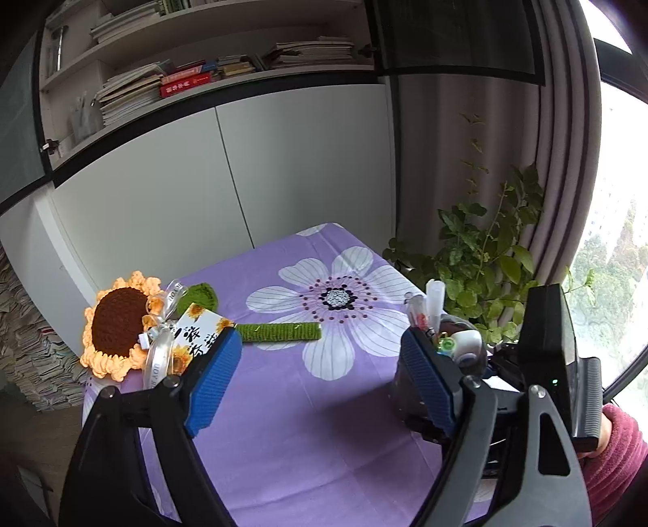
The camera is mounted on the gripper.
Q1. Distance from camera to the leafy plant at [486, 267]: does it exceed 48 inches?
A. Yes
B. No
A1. B

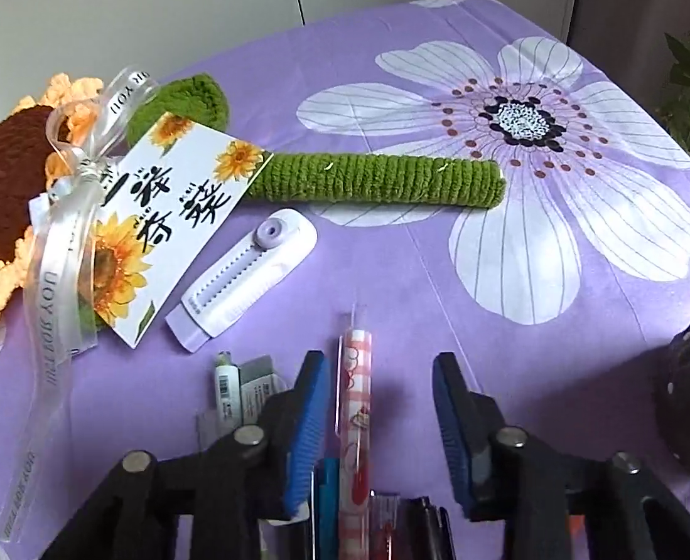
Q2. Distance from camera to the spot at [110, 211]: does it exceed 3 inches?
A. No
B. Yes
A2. B

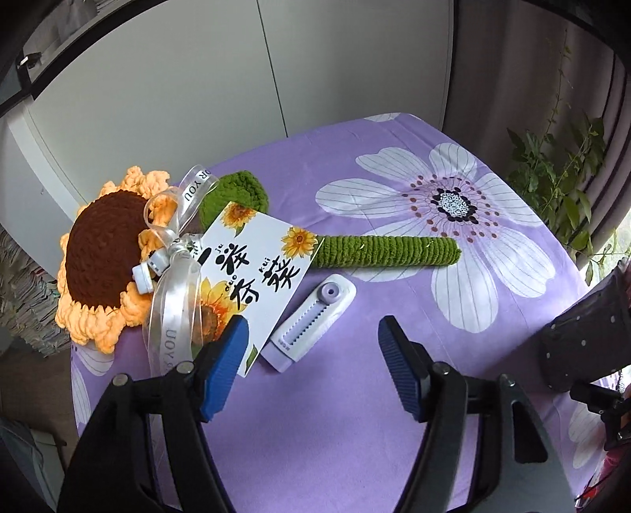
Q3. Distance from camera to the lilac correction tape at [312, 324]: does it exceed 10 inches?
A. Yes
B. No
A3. B

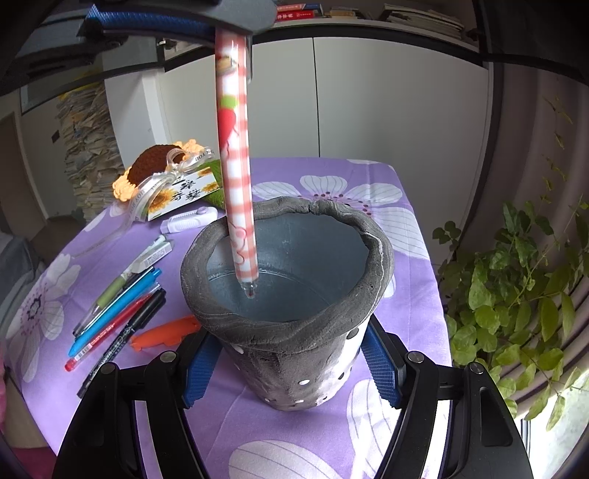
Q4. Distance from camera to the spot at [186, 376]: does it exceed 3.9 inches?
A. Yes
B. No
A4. B

